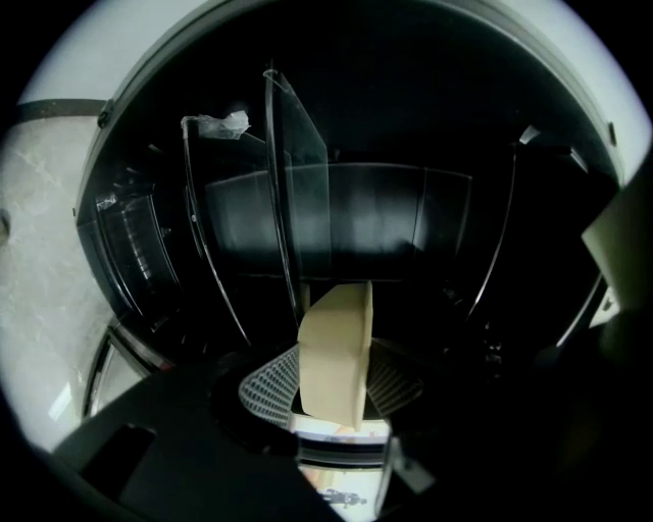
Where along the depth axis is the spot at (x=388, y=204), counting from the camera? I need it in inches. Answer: 11.6 in
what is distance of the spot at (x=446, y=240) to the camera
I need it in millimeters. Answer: 306 mm
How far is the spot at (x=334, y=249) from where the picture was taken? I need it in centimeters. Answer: 35.9 cm
